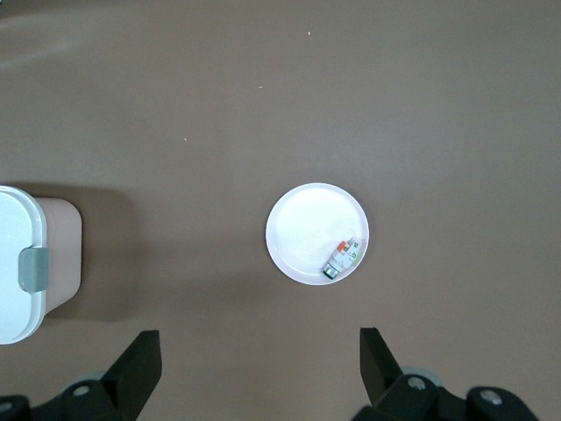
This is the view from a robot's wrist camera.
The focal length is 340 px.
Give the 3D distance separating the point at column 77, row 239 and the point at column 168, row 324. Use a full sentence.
The segment joining the point at column 77, row 239 and the point at column 168, row 324 has a length of 9.0 inches.
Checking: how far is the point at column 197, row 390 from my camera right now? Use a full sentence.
Along the camera's viewing axis, the point at column 197, row 390 is 25.7 inches out.
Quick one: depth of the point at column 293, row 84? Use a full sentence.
From the viewpoint of this photo, the point at column 293, row 84 is 24.0 inches away.
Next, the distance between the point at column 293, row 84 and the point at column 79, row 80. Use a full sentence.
The vector from the point at column 293, row 84 to the point at column 79, row 80 has a length of 15.6 inches.
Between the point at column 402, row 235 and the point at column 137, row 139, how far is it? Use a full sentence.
The actual distance between the point at column 137, row 139 and the point at column 402, row 235 is close to 20.5 inches.
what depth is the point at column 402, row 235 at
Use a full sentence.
The point at column 402, row 235 sits 24.3 inches from the camera.
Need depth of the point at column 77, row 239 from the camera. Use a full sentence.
The depth of the point at column 77, row 239 is 24.3 inches.
